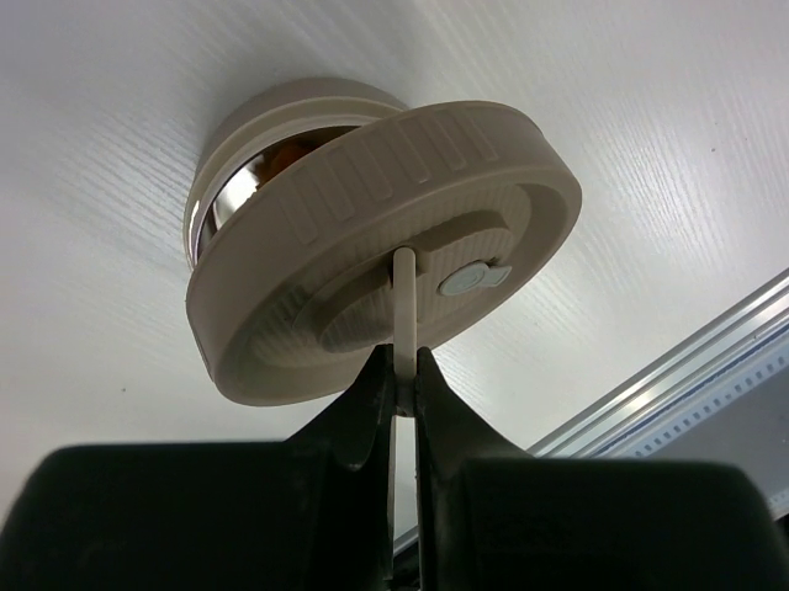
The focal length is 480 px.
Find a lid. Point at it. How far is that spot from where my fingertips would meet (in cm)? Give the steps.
Where the fingertips would meet: at (403, 358), depth ≈ 14.9 cm
Lid: at (461, 184), depth ≈ 9.2 cm
Forward = object depth - fingertip depth = 9.2 - 14.9 = -5.7 cm
Right of the fingertips ≈ 1.1 cm
Down from the fingertips ≈ -4.1 cm
Distance = √(forward² + right² + down²) = √((-5.7)² + 1.1² + (-4.1)²) = 7.1 cm
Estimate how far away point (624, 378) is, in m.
0.39
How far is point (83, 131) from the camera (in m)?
0.18
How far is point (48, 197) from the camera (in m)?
0.19
